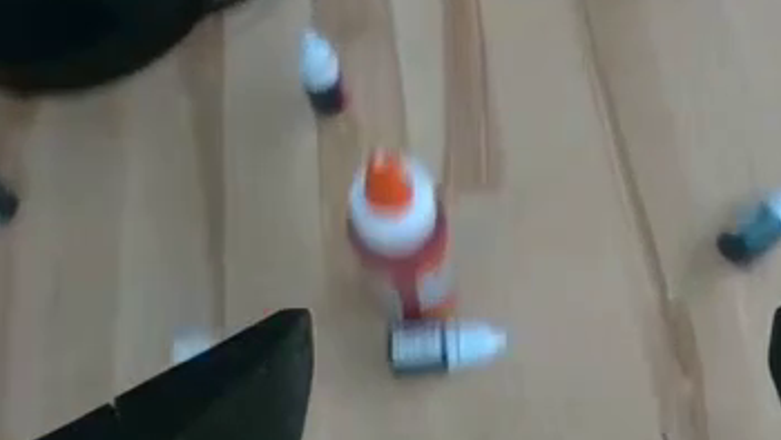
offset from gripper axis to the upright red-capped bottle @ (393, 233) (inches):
left by 1.6, down by 1.1
